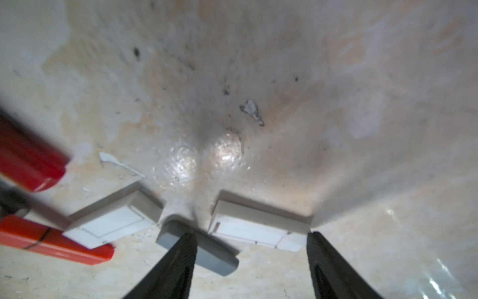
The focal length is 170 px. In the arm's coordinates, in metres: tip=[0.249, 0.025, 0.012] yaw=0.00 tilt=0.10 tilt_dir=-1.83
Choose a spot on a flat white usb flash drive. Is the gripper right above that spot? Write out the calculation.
Flat white usb flash drive: at (256, 229)
Where the gripper would land: (244, 240)
Error right in the image ≈ 0.006 m
Error up in the image ≈ 0.011 m
Image right, in the arm's axes = (cos(yaw), sin(yaw)) = (cos(0.00), sin(0.00)) = (1.000, 0.000)
Image up, in the arm's axes = (-sin(yaw), cos(yaw)) = (0.000, 1.000)
Move = error right × image right + error up × image up = 0.006 × (1.000, 0.000) + 0.011 × (0.000, 1.000) = (0.006, 0.011) m
Goal = tip + move = (0.249, 0.025) + (0.006, 0.011) = (0.255, 0.036) m
Distance to move = √(0.006² + 0.011²) = 0.013 m
Lined up (within 0.02 m)? 0.013 < 0.02, so yes
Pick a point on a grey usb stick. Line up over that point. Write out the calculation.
Grey usb stick: at (219, 258)
Where the gripper would land: (244, 240)
Error right in the image ≈ -0.016 m
Error up in the image ≈ -0.020 m
Image right, in the arm's axes = (cos(yaw), sin(yaw)) = (cos(0.00), sin(0.00)) = (1.000, 0.000)
Image up, in the arm's axes = (-sin(yaw), cos(yaw)) = (0.000, 1.000)
Move = error right × image right + error up × image up = -0.016 × (1.000, 0.000) + (-0.020) × (0.000, 1.000) = (-0.016, -0.020) m
Goal = tip + move = (0.249, 0.025) + (-0.016, -0.020) = (0.233, 0.005) m
Distance to move = √((-0.016)² + (-0.020)²) = 0.026 m
Already lined up (within 0.02 m)? 0.026 ≥ 0.02, so no
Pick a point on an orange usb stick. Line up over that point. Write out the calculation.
Orange usb stick: at (51, 239)
Where the gripper would land: (244, 240)
Error right in the image ≈ -0.106 m
Error up in the image ≈ 0.004 m
Image right, in the arm's axes = (cos(yaw), sin(yaw)) = (cos(0.00), sin(0.00)) = (1.000, 0.000)
Image up, in the arm's axes = (-sin(yaw), cos(yaw)) = (0.000, 1.000)
Move = error right × image right + error up × image up = -0.106 × (1.000, 0.000) + 0.004 × (0.000, 1.000) = (-0.106, 0.004) m
Goal = tip + move = (0.249, 0.025) + (-0.106, 0.004) = (0.143, 0.029) m
Distance to move = √((-0.106)² + 0.004²) = 0.106 m
Already lined up (within 0.02 m)? 0.106 ≥ 0.02, so no
